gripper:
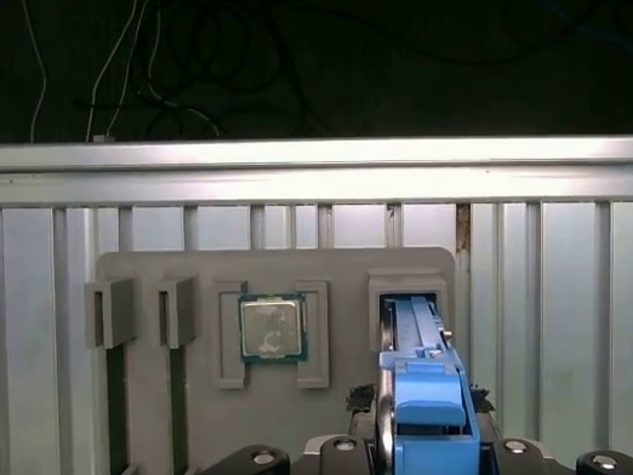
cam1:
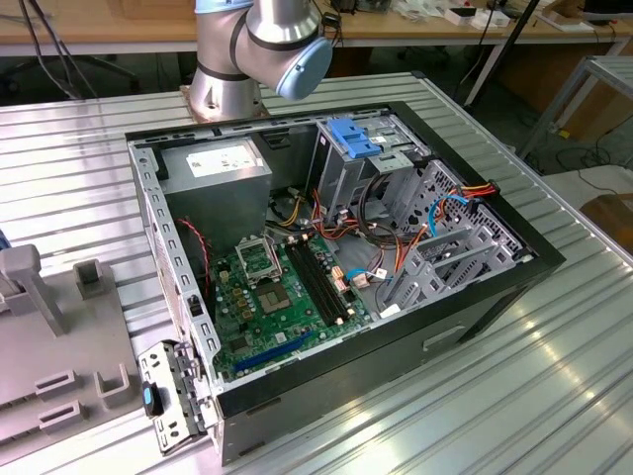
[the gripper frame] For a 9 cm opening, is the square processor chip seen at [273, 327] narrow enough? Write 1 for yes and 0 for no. 1
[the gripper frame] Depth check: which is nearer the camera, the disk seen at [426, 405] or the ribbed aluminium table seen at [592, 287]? the disk
